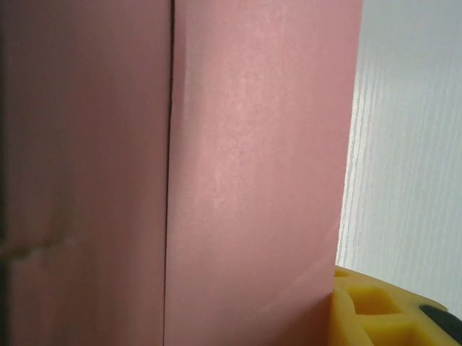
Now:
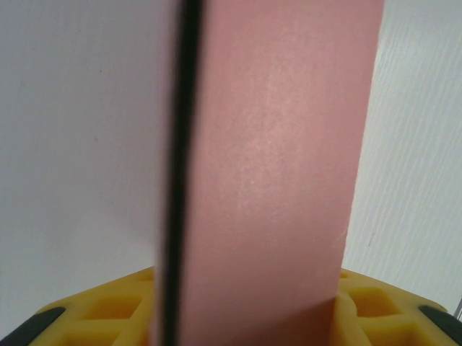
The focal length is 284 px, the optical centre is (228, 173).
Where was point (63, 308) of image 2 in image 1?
on the gripper
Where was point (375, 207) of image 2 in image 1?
[352, 204]
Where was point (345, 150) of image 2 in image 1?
moved
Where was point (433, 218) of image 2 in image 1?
[413, 209]
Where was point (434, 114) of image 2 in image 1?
[387, 113]
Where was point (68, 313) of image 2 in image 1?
on the gripper
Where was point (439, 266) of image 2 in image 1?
[432, 257]
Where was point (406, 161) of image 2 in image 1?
[371, 158]
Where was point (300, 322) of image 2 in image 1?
on the gripper
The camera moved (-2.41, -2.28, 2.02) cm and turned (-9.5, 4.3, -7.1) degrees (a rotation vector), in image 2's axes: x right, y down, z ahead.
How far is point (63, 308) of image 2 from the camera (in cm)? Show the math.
In image 1: it moves with the camera, so can't triangulate
Estimated depth ≈ 6.4 cm
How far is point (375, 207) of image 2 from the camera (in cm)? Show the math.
In image 1: (352, 204)
Lens distortion: small
Corrected for the turn = (352, 204) rotated by (9.5, -4.3, 7.1) degrees = (325, 170)
Parallax in x = 325 - 375 = -50 px
Pixels from centre = 325 - 228 = 97 px
Depth = (focal length · move right - pixels from centre · move ahead) / parallax = (284 · (-2.41) - 97 · 2.02) / (-50) = (-684.44 - 195.94) / (-50) = -880.38 / (-50) = 17.6 cm
